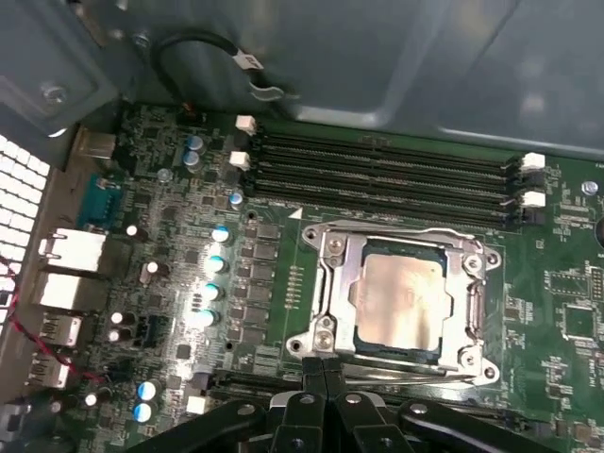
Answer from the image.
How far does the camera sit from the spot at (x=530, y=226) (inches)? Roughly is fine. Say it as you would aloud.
Eight inches
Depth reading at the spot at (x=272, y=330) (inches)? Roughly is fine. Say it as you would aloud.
Seven inches
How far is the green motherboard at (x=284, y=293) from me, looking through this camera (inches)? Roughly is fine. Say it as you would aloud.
Seven inches
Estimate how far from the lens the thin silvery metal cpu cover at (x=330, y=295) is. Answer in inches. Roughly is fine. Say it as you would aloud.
Seven inches
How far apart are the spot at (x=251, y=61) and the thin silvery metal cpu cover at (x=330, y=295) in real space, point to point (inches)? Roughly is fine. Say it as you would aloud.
Five inches
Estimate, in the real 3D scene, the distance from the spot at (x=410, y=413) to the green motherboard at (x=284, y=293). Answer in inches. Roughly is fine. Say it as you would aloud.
Four inches
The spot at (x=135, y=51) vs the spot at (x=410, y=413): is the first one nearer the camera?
No
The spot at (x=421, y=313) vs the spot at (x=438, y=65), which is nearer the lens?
The spot at (x=438, y=65)
